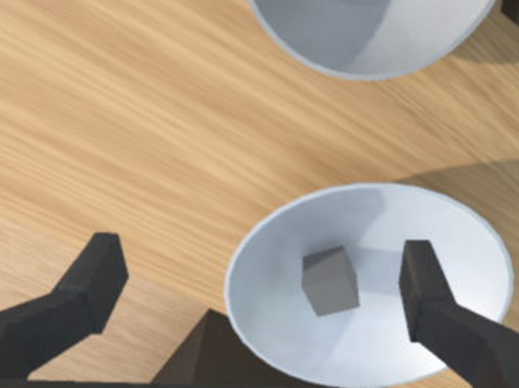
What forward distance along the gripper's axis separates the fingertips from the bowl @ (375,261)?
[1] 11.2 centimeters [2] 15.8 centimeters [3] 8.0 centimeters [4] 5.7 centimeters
[2] 15.8 centimeters
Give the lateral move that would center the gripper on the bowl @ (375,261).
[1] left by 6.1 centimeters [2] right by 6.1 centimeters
[2] right by 6.1 centimeters
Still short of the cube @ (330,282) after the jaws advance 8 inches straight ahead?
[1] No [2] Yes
[1] No
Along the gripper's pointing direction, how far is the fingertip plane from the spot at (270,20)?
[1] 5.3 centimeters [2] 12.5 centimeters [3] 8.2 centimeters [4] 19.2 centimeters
[2] 12.5 centimeters
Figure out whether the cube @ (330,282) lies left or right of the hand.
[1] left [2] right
[2] right
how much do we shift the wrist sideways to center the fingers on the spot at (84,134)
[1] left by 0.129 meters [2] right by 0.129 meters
[1] left by 0.129 meters
